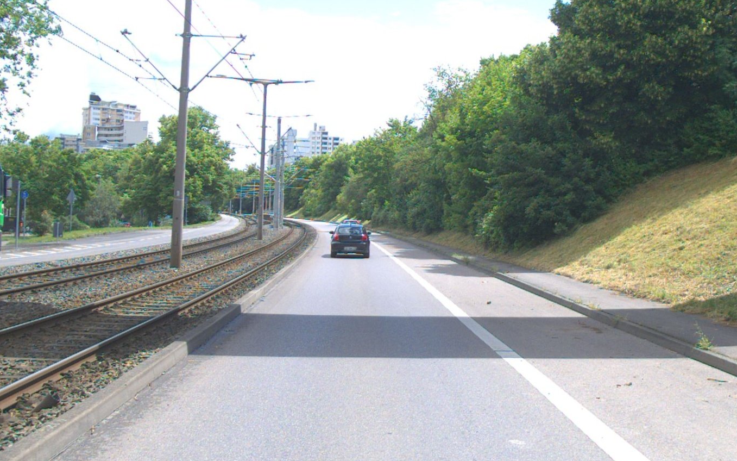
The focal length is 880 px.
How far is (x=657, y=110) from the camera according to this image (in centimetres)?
3068

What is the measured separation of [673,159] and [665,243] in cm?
860

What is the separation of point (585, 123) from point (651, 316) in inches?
715

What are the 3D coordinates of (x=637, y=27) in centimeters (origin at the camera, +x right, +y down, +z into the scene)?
(927, -663, 2993)

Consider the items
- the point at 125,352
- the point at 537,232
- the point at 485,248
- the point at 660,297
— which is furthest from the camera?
the point at 485,248

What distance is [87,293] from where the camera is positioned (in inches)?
735

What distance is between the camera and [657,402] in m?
7.92

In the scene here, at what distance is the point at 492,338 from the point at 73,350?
18.7ft

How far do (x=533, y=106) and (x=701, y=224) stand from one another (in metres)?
9.63

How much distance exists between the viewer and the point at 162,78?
92.4 feet

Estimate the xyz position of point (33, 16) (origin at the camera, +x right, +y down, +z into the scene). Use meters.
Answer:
(-10.68, -6.50, 28.21)

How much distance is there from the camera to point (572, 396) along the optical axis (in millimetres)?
8234

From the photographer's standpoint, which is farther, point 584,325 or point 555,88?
point 555,88

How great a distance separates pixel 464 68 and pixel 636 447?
65.5 meters

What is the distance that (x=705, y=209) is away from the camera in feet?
80.2

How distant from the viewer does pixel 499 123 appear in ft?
113

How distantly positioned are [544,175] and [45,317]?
20506 millimetres

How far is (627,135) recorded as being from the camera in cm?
3180

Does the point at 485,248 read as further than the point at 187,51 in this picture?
Yes

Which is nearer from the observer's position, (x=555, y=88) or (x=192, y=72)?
(x=192, y=72)

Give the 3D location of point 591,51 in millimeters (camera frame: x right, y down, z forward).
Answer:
(7891, -6026, 30845)

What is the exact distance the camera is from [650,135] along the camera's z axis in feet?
104

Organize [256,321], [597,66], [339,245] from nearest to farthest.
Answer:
1. [256,321]
2. [597,66]
3. [339,245]
